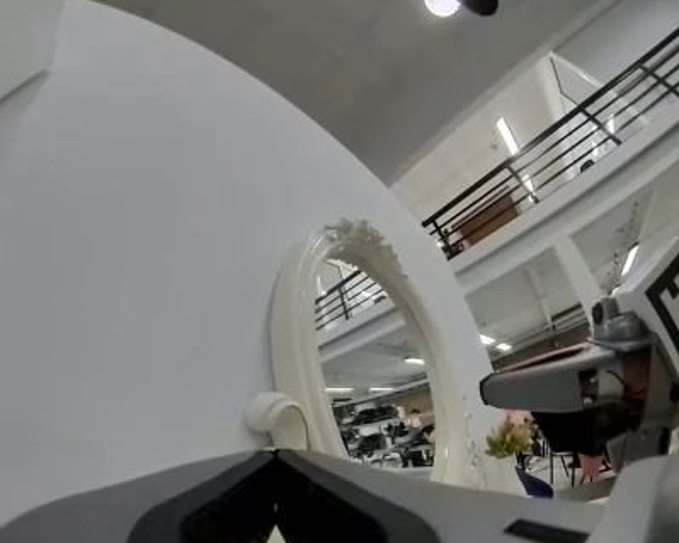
Find the distance between the point at (96, 329) and the camera.
A: 19.0cm B: 12.9cm C: 8.7cm D: 28.0cm
=> A
distance from the point at (193, 130) to the point at (164, 373)?
A: 95.1cm B: 57.4cm
=> B
From the camera's point of view, is the point at (58, 337) or the point at (305, 256) farther away?
A: the point at (58, 337) B: the point at (305, 256)
=> B
Can you tell how far the point at (55, 348) is from the camera?
A: 6.7cm B: 70.6cm C: 32.2cm D: 14.7cm
=> D
